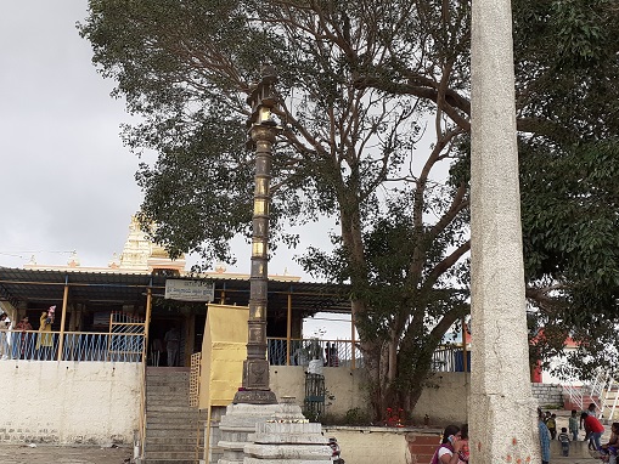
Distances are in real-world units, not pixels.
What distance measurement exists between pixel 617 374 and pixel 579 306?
9001mm

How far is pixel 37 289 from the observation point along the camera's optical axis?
20.4 m

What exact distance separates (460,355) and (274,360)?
15.1 feet

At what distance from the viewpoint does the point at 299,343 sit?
18787 millimetres

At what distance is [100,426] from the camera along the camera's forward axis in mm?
17329

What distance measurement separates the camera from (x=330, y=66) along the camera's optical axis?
47.2 feet

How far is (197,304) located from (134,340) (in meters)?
2.17

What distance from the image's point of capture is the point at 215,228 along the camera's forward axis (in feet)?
50.4

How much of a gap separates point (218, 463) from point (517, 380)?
5248 mm

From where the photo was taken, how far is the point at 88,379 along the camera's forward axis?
17.5m

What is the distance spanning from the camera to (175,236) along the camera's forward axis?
15120 millimetres

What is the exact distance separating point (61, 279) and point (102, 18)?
6.89 metres

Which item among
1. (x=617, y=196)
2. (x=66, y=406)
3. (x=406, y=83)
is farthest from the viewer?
(x=66, y=406)

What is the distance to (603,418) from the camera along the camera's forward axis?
995 inches

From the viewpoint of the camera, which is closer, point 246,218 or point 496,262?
point 496,262

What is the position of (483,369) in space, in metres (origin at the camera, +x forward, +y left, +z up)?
(5.24, -1.19, -0.95)

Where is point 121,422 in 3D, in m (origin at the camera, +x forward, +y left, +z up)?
(17.43, 4.40, -4.44)

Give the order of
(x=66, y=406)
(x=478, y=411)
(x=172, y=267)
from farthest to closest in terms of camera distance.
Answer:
1. (x=172, y=267)
2. (x=66, y=406)
3. (x=478, y=411)

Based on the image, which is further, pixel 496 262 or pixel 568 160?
pixel 568 160

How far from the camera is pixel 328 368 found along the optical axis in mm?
17800

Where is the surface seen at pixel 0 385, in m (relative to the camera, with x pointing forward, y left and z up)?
(17.03, 7.10, -3.54)

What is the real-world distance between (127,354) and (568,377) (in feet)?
34.4

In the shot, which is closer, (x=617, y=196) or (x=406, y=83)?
(x=617, y=196)
